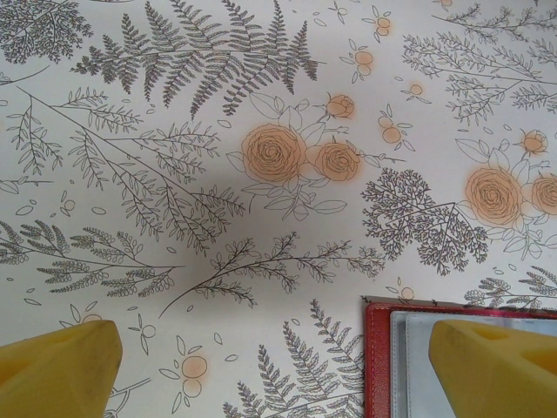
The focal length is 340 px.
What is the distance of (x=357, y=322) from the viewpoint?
19.1 cm

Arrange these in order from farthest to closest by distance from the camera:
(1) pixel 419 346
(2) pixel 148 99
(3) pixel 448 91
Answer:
(3) pixel 448 91, (2) pixel 148 99, (1) pixel 419 346

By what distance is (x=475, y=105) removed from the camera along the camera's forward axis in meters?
0.239

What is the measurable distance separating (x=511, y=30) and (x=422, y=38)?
0.248 ft

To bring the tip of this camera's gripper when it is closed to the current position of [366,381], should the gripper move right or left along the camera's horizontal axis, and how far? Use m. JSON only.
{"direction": "right", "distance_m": 0.044}

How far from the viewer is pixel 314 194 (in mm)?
208

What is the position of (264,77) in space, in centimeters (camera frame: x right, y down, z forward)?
(-1.2, -8.8, 22.6)

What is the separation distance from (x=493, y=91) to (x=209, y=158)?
0.208 metres

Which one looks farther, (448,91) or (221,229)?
(448,91)

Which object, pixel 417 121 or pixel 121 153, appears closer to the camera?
pixel 121 153

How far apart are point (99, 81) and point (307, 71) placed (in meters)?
0.135

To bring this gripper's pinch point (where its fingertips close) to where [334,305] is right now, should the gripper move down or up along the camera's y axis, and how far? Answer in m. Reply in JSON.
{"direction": "down", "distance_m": 0.020}

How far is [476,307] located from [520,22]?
0.745 ft

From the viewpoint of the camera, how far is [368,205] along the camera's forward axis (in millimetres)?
210

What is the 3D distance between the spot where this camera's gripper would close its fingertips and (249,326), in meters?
0.097

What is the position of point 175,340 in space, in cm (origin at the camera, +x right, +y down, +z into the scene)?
(-5.6, 6.9, 17.9)

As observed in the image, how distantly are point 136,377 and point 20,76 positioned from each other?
0.193 metres

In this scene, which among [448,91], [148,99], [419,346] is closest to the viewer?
[419,346]

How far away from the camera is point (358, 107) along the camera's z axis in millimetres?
228

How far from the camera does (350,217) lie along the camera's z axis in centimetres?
20.7

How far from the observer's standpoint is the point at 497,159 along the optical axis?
0.750 feet

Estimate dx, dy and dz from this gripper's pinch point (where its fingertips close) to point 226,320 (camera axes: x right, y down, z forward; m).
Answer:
(-0.032, 0.026, 0.090)

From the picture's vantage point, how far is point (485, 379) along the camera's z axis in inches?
2.92

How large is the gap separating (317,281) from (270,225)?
0.042 metres

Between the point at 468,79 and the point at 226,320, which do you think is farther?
the point at 468,79

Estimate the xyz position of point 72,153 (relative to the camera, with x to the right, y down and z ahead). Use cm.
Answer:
(-12.4, -3.3, 19.9)

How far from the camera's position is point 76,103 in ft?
0.680
